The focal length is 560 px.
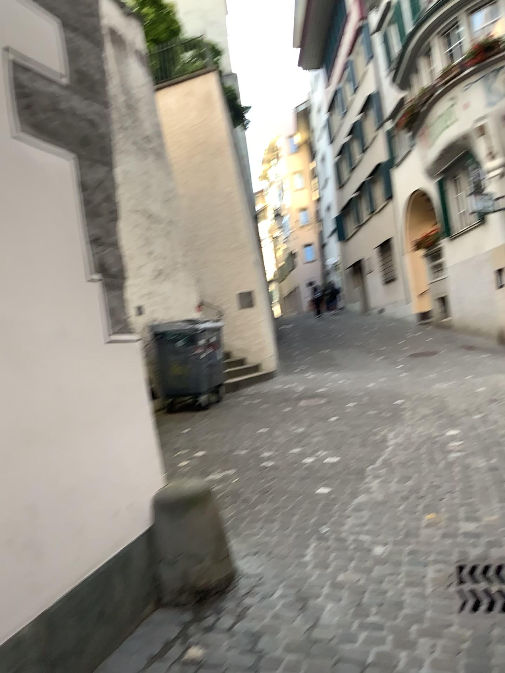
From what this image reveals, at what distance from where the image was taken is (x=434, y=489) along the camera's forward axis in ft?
12.0

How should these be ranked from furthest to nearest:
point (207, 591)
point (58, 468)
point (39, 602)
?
point (207, 591)
point (58, 468)
point (39, 602)

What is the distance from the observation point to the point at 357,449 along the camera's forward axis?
15.8ft

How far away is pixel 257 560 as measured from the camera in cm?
288

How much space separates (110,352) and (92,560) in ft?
2.91

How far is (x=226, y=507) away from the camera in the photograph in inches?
147

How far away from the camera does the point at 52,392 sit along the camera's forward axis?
2199 mm

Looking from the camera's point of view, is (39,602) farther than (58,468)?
No

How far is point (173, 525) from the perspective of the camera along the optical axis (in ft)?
8.38

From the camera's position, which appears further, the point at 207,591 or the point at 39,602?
the point at 207,591

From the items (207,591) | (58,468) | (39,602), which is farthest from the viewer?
(207,591)

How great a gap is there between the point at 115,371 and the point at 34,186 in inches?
34.5

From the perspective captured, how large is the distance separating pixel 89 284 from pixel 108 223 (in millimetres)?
376

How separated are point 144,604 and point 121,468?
0.61 metres

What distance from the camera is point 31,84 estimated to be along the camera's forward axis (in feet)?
7.59

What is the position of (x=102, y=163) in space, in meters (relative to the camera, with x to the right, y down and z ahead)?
(-0.72, -0.81, 2.73)

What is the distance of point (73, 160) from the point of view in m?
2.51

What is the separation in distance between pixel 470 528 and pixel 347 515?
70 cm

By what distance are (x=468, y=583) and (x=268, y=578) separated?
0.90 metres

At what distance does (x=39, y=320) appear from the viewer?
218 cm

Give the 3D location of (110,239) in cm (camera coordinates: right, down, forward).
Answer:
(-69, -44, 273)

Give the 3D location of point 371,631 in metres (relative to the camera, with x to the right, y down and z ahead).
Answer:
(0.46, 1.16, 2.16)
